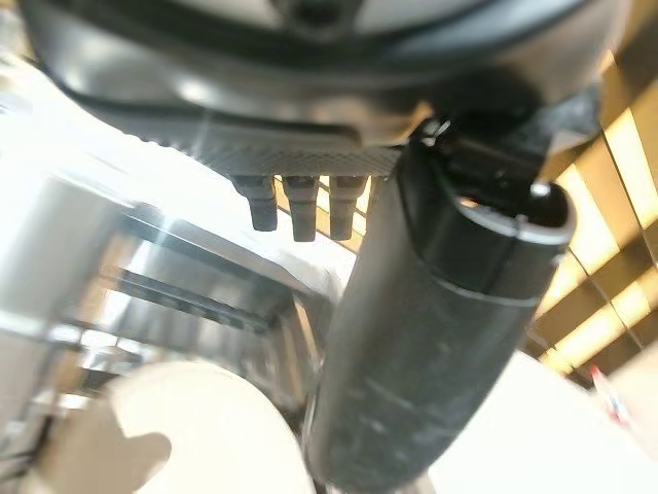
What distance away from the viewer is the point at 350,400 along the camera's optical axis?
8.0 centimetres

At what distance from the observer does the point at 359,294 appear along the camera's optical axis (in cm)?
7.3

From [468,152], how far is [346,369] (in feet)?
0.19

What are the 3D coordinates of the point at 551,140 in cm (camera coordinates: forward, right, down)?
(5.5, 3.6, -2.1)

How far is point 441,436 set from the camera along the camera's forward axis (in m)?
0.08

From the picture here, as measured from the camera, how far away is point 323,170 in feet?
0.27

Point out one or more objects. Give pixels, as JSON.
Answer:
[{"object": "plate", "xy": [194, 433]}]

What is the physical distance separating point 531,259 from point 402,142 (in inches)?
1.30

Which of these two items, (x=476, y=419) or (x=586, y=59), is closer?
(x=586, y=59)

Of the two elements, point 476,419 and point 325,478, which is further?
point 476,419

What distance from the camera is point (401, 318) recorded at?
66mm

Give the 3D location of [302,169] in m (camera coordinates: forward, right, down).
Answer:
(0.080, -0.010, -0.023)

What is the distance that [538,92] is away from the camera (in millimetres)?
51

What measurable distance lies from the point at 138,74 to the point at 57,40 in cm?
1.2

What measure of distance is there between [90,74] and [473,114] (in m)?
0.06

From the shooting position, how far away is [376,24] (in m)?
0.04

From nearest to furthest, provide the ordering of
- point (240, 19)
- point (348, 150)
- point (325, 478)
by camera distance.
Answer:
point (240, 19) → point (348, 150) → point (325, 478)

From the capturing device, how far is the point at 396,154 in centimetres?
7.4
